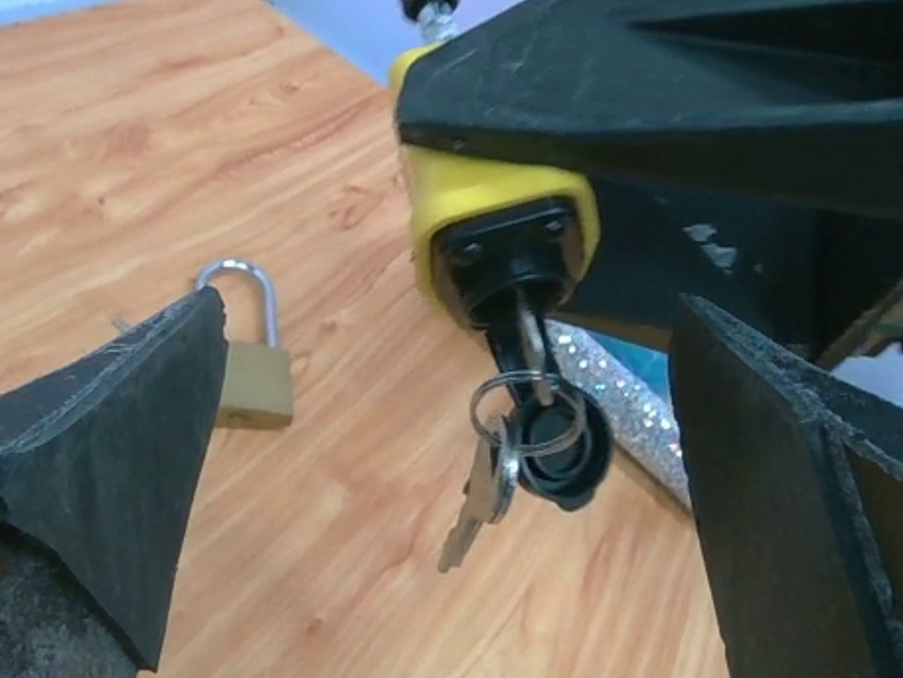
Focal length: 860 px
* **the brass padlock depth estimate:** 444 mm
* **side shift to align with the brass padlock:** 102 mm left
